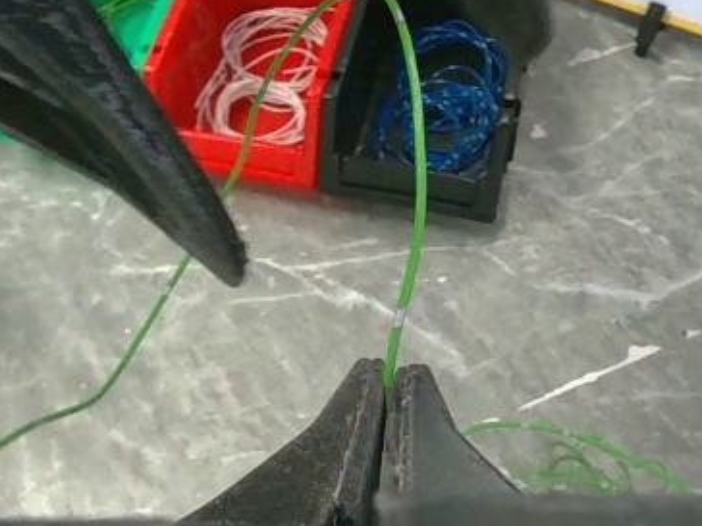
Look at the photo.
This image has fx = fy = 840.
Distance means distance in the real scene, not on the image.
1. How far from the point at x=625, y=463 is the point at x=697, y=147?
23.7 cm
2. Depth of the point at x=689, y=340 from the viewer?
52.0 cm
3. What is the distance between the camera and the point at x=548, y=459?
49.8 cm
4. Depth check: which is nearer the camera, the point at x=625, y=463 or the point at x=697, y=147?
the point at x=625, y=463
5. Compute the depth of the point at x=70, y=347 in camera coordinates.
56.8 cm
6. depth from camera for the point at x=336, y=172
55.6 cm
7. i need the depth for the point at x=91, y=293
58.4 cm
